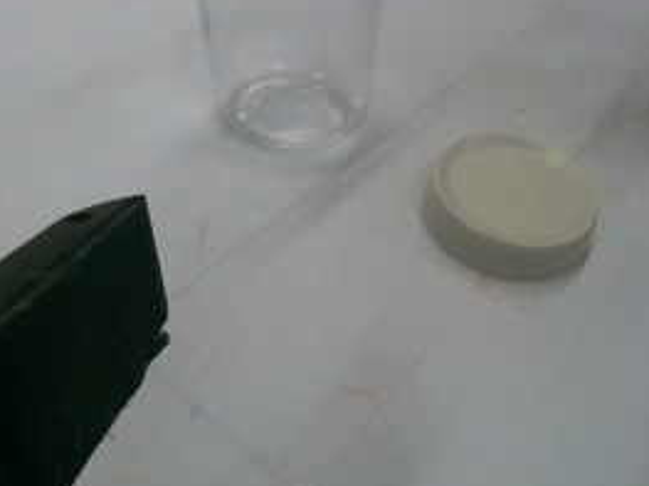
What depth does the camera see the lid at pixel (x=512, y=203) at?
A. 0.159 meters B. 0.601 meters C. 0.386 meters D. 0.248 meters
D. 0.248 meters

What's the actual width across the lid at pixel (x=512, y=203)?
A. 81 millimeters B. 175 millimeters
A. 81 millimeters

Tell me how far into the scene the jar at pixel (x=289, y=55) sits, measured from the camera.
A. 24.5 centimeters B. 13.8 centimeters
A. 24.5 centimeters

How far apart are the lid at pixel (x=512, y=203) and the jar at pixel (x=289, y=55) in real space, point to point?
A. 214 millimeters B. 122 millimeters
B. 122 millimeters

